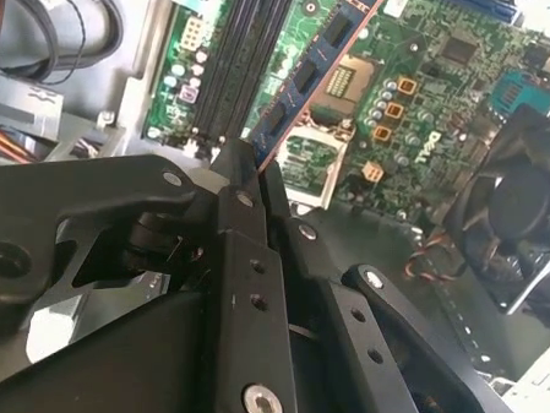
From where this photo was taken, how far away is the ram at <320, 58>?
Approximately 13.7 cm.
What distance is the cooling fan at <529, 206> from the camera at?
I'd say 27.3 cm.
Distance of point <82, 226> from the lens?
Its depth is about 8.6 cm.
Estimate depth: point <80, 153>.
It's roughly 32.2 cm from the lens.
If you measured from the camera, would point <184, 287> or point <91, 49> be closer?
Point <184, 287>, I think.
